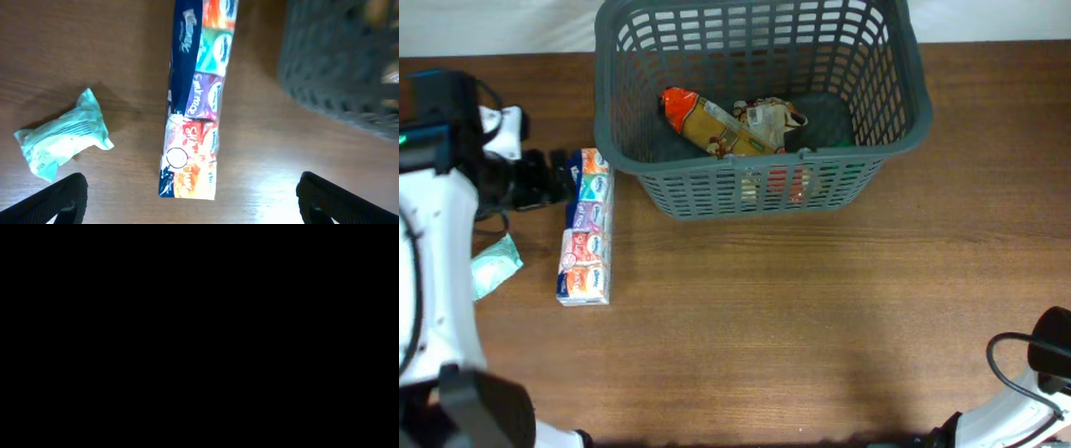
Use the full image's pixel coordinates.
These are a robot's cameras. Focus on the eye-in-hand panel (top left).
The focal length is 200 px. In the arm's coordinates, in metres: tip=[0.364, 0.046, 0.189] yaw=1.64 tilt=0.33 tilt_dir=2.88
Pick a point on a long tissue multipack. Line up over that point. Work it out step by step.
Long tissue multipack: at (196, 93)
Spot straight below the gripper: (185, 122)
Error right in the picture ≈ 0.012 m
Error up in the picture ≈ 0.034 m
Picture right, in the arm's axes = (cos(yaw), sin(yaw)) = (cos(1.64), sin(1.64)) = (-0.069, 0.998)
Picture up, in the arm's axes = (-sin(yaw), cos(yaw)) = (-0.998, -0.069)
Move = error right * picture right + error up * picture up = 0.012 * (-0.069, 0.998) + 0.034 * (-0.998, -0.069) = (-0.035, 0.010) m
Goal = tip + move = (0.364, 0.046) + (-0.035, 0.010) = (0.329, 0.056) m
Length of the move = sqrt((-0.035)^2 + 0.010^2) = 0.036 m
Lined up before the move (within 0.02 m)? 0.036 >= 0.02, so no
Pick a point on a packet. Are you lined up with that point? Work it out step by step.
Packet: at (63, 133)
Spot straight below the gripper: (185, 122)
Error right in the picture ≈ -0.142 m
Error up in the picture ≈ -0.013 m
Picture right, in the arm's axes = (cos(yaw), sin(yaw)) = (cos(1.64), sin(1.64)) = (-0.069, 0.998)
Picture up, in the arm's axes = (-sin(yaw), cos(yaw)) = (-0.998, -0.069)
Move = error right * picture right + error up * picture up = -0.142 * (-0.069, 0.998) + (-0.013) * (-0.998, -0.069) = (0.023, -0.141) m
Goal = tip + move = (0.364, 0.046) + (0.023, -0.141) = (0.387, -0.095) m
Length of the move = sqrt(0.023^2 + (-0.141)^2) = 0.143 m
Lined up (within 0.02 m)? 0.143 >= 0.02, so no
